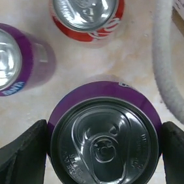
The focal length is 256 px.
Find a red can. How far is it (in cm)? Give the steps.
Location: (87, 3)
Edges: (51, 3), (123, 3)
Apparent size = 123 − 51 = 72 px
True size ≈ 5.8 cm
Distance from the camera = focal length × true size / apparent size = 256 × 5.8 / 72 = 20.6 cm
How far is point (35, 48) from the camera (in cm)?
23.7
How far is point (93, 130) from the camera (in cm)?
12.7
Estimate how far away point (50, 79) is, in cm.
32.5
